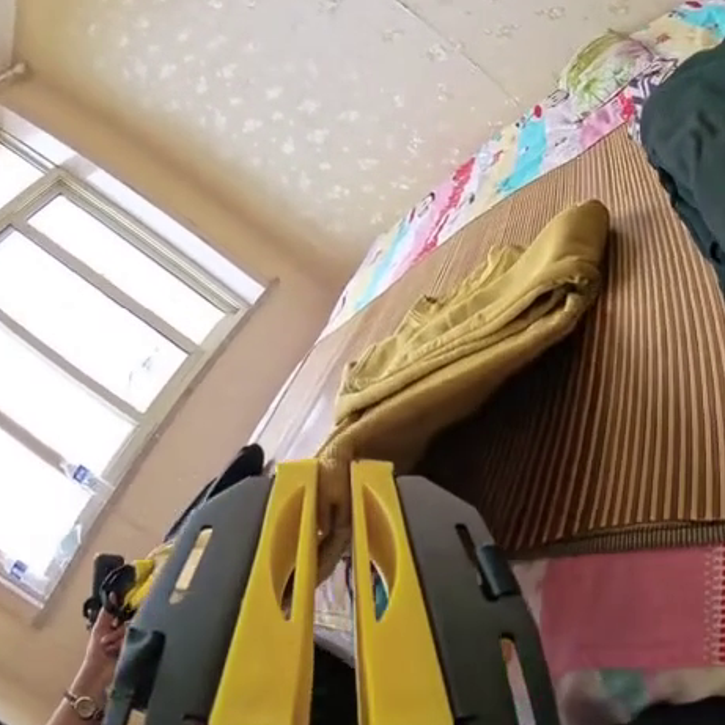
Looking through the camera, the spot at pixel 455,231 is about 1.34 metres away.
Seen from the camera, the spot at pixel 11,463 lies at a depth of 1.80 metres.
The distance from the spot at pixel 205,117 to the spot at pixel 472,219 is 2.00 metres.
The spot at pixel 529,227 and the spot at pixel 132,420 sit about 2.17 metres from each other.
